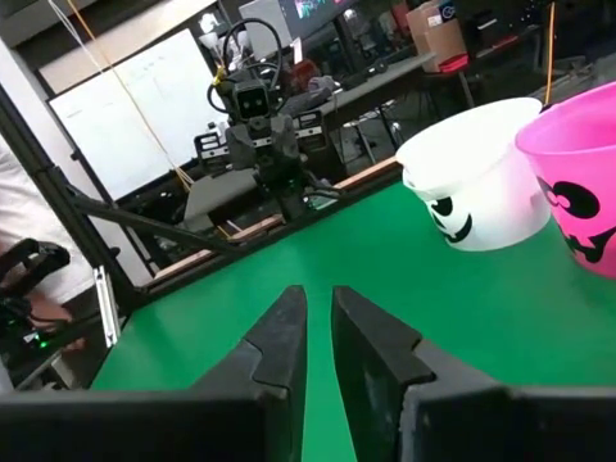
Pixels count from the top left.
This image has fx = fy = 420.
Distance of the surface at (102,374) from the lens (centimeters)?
59.8 centimeters or so.
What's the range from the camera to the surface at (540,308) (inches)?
Its depth is about 13.6 inches.
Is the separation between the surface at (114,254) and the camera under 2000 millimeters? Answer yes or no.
yes
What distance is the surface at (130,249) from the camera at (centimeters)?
It's roughly 335.4 centimeters from the lens.
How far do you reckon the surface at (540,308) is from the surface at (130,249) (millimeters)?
About 3433 millimeters apart.
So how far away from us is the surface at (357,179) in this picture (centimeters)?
I'd estimate 83.0 centimeters.
